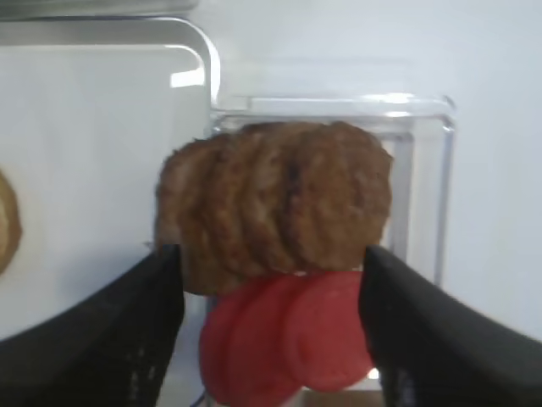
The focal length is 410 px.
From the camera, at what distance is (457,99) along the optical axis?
0.894 feet

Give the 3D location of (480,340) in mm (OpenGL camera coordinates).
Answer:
(34, -25, -69)

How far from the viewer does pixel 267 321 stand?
0.24 m

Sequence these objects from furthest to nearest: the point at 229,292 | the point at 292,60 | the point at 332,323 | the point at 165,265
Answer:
the point at 292,60
the point at 332,323
the point at 229,292
the point at 165,265

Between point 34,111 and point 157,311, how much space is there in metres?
0.24

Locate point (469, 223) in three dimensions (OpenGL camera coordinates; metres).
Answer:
(0.131, -0.022, -0.279)

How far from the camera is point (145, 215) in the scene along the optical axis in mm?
284

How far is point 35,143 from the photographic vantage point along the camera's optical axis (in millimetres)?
283

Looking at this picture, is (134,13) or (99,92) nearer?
(134,13)

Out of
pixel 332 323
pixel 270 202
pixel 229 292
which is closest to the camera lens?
pixel 270 202

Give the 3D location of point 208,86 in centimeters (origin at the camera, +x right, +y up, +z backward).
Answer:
(-4.3, 6.9, -27.5)

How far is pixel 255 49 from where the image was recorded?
0.896 feet

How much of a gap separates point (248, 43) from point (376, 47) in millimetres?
84

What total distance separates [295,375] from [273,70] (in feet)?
0.62

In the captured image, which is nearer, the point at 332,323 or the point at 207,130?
the point at 332,323

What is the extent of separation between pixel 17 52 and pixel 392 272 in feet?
0.95

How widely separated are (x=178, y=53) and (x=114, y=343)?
234 mm

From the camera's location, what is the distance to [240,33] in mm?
273

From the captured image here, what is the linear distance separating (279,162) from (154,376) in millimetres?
129

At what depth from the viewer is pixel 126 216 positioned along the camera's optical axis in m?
0.28

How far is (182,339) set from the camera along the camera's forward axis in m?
0.29

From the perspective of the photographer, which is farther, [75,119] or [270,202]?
[75,119]

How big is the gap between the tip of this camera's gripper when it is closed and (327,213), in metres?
0.10

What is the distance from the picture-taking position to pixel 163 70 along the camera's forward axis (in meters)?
0.28

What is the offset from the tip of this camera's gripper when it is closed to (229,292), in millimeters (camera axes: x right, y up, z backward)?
(-24, -32, -109)

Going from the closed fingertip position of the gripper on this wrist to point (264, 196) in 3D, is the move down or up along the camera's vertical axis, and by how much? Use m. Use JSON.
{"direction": "up", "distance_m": 0.022}

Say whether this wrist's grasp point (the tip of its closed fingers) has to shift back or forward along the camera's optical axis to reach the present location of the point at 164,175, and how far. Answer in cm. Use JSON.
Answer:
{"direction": "forward", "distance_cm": 7.4}
